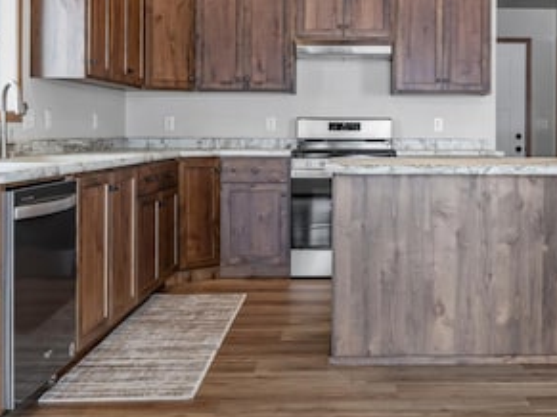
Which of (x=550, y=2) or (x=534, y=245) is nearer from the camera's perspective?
(x=534, y=245)

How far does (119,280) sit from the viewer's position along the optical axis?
13.2 feet

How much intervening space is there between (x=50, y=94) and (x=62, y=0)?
593mm

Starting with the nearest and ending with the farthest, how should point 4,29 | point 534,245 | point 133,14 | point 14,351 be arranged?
point 14,351 → point 534,245 → point 4,29 → point 133,14

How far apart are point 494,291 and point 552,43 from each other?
5.32m

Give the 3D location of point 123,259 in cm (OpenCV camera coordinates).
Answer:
(-83, 26, 405)

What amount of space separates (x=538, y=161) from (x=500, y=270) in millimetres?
556

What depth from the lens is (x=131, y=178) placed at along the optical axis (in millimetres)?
4142

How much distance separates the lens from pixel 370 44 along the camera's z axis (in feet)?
18.0

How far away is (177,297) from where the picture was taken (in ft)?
16.0

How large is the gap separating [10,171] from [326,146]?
3.37 m

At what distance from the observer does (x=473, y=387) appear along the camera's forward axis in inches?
119

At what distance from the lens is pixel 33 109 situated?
4235mm

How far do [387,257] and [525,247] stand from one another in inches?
25.5

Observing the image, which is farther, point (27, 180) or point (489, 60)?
point (489, 60)

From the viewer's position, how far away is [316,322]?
13.6ft

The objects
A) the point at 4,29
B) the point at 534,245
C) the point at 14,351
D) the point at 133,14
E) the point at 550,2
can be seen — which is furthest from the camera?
the point at 550,2

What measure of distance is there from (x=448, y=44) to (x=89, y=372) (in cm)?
360

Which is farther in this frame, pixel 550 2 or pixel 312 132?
pixel 550 2

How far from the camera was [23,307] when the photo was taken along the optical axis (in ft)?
9.17

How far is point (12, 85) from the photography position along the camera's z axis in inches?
144

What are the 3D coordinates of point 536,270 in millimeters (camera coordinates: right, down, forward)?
(1210, 294, 3226)

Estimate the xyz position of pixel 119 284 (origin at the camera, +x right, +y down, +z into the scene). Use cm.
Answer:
(-83, 39, 402)
